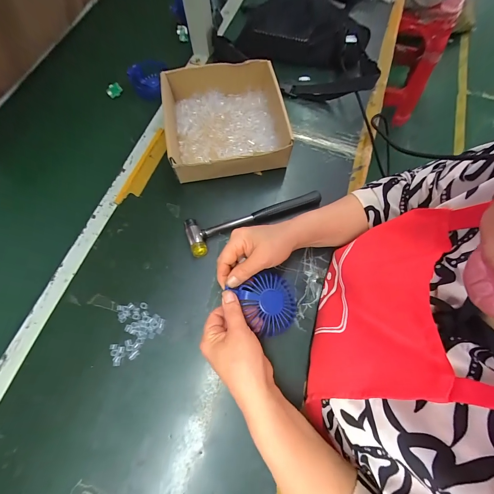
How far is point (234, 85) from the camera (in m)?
0.422
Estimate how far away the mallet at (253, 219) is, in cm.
42.2
